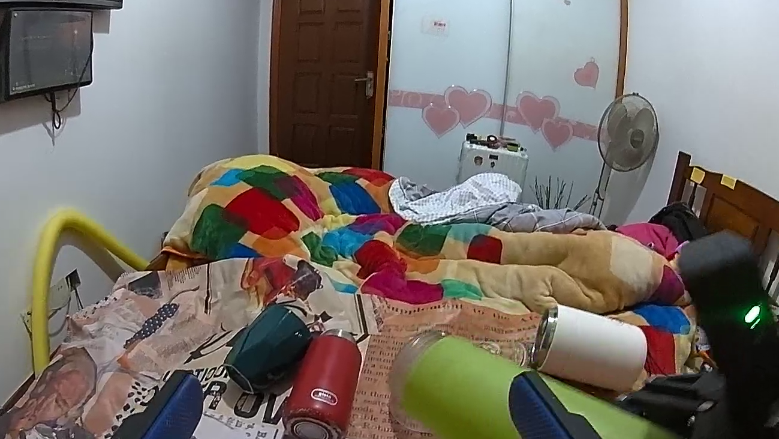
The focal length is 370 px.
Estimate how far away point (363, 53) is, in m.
2.43
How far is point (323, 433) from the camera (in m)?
0.30
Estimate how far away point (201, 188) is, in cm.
97.4
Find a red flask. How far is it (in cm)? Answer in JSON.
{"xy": [322, 393], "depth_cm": 31.4}
